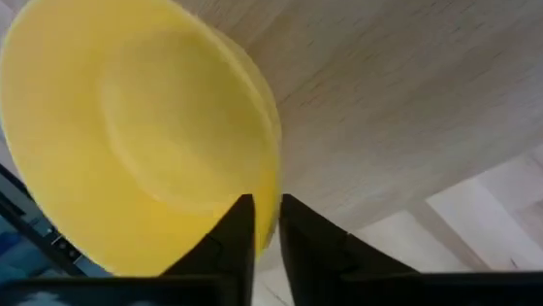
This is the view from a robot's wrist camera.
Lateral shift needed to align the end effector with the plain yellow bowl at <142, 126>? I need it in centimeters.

6.2 left

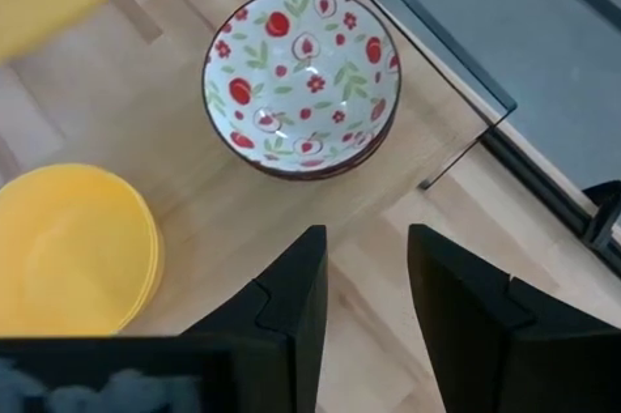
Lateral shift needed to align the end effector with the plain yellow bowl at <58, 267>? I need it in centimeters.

20.1 left

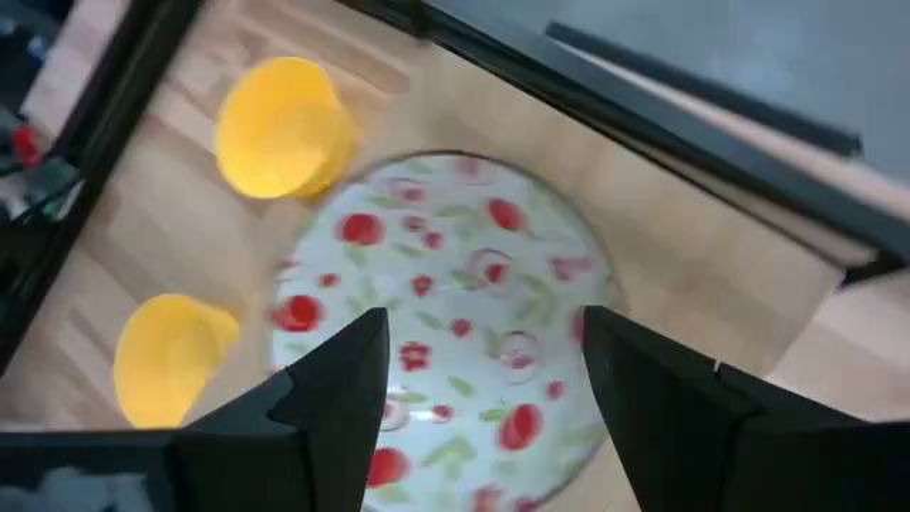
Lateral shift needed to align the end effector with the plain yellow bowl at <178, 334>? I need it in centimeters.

26.0 left

